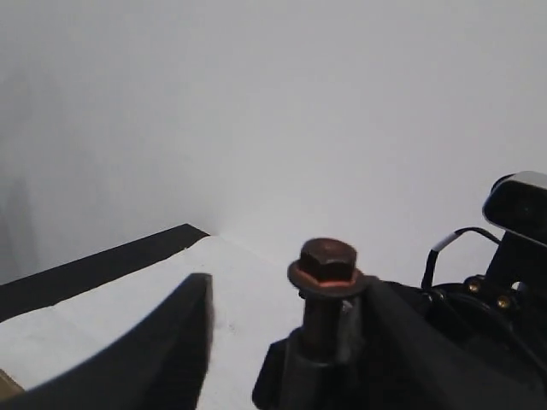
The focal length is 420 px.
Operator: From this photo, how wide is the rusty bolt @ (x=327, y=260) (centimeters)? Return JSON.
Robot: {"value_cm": 1.4}
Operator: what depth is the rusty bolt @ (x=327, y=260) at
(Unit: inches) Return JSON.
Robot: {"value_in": 3.9}
